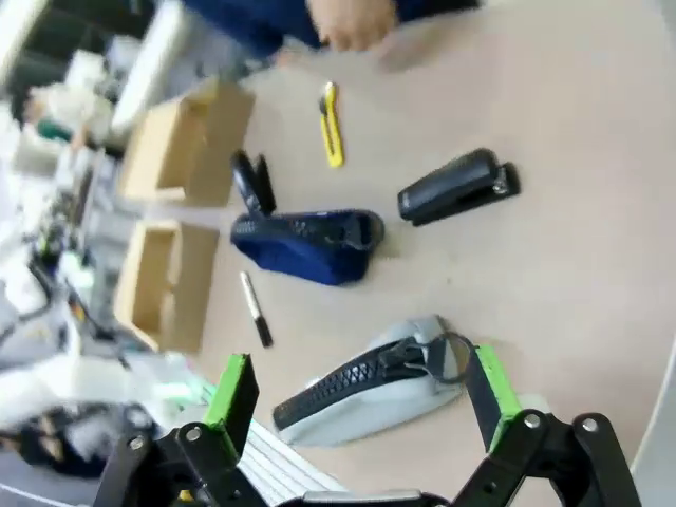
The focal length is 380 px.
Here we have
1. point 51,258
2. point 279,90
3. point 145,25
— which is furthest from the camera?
point 145,25

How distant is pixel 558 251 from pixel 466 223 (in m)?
0.098

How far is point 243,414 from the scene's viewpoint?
119 millimetres

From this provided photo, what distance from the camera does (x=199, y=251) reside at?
2.194ft

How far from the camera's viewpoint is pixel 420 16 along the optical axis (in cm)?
50.9

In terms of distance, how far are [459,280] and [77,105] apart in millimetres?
2952

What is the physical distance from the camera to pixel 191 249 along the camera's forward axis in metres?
0.655

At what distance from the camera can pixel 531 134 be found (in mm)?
327

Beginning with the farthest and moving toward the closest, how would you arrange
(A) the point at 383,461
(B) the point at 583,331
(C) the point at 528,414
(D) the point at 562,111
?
(A) the point at 383,461
(D) the point at 562,111
(B) the point at 583,331
(C) the point at 528,414

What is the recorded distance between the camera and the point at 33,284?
2.755 ft

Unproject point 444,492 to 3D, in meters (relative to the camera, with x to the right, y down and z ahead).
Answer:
(0.104, 0.229, 0.324)

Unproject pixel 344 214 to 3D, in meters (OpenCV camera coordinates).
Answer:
(0.006, -0.048, 0.399)

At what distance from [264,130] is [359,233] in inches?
14.42

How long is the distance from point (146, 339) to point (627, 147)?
2.583ft

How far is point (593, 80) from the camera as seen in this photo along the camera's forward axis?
0.284 metres

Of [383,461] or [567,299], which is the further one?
[383,461]

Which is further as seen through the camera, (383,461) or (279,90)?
(279,90)

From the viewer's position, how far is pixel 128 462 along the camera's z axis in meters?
0.079

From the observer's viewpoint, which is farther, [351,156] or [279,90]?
[279,90]

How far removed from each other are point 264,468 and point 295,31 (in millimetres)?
824

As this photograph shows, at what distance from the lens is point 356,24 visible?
378 millimetres

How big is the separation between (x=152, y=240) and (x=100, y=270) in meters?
1.672

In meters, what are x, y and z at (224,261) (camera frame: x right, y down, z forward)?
(-0.202, 0.001, 0.663)
